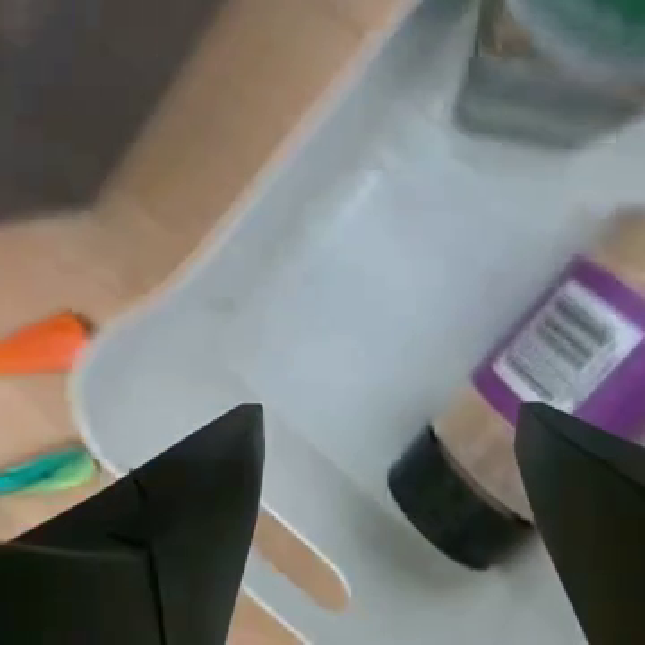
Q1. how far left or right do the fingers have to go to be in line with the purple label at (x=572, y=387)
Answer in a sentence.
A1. The side offset from the fingertips to the purple label at (x=572, y=387) works out to 5.3 cm right.

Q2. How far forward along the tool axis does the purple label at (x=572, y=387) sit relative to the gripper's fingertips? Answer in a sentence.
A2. Along the gripper's pointing direction, the purple label at (x=572, y=387) lies ahead of the fingertips by 4.2 cm.

